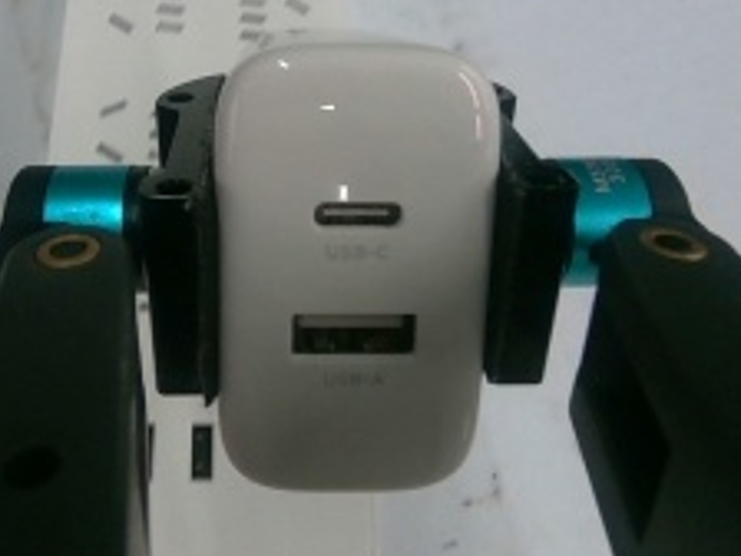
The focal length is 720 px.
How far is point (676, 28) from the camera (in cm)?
29.8
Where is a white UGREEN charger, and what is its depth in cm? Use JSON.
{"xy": [355, 147], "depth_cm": 8.7}
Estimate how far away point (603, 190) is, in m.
0.088
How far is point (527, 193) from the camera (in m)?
0.084
